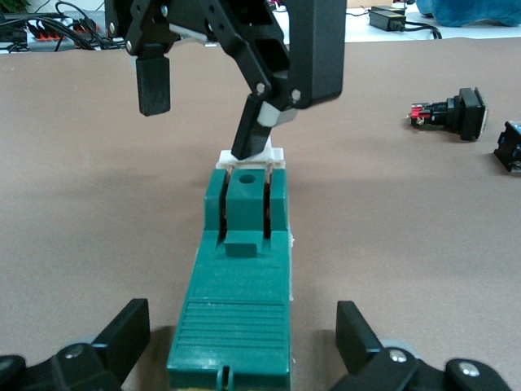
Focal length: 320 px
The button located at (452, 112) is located 27.2cm from the end effector's fingertips.
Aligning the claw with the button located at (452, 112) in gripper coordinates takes 18.9cm to the right and 13.2cm up.
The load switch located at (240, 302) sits 4.6cm from the gripper's fingertips.
